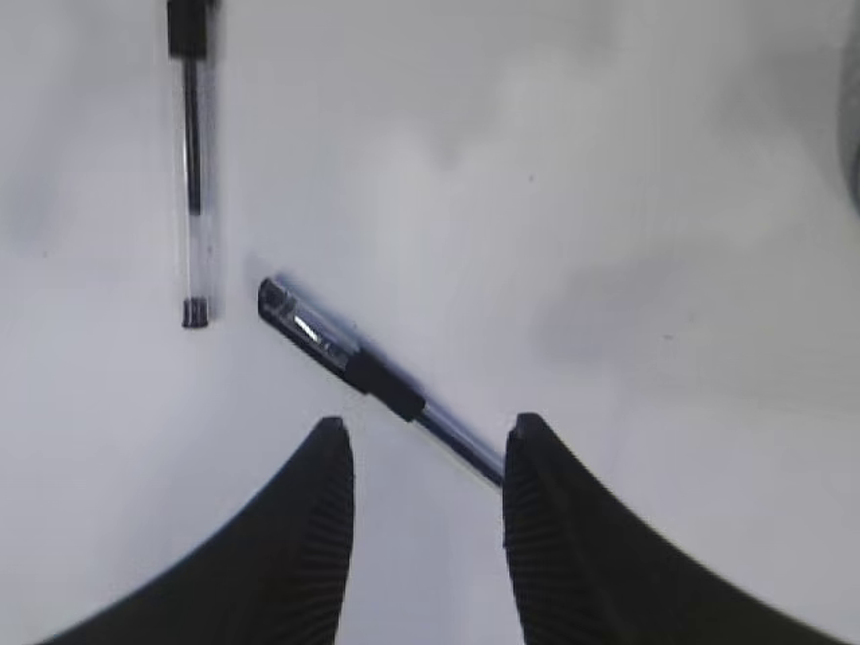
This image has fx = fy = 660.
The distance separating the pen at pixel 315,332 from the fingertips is 4.0 inches.
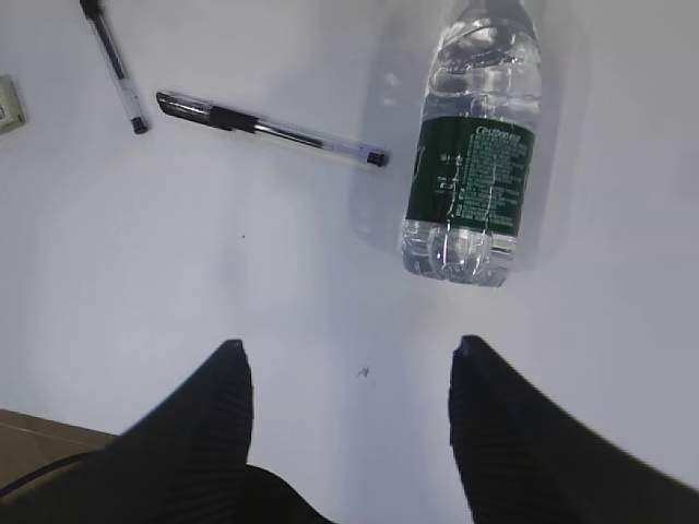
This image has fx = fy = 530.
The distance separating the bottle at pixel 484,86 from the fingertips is 7.5 inches.
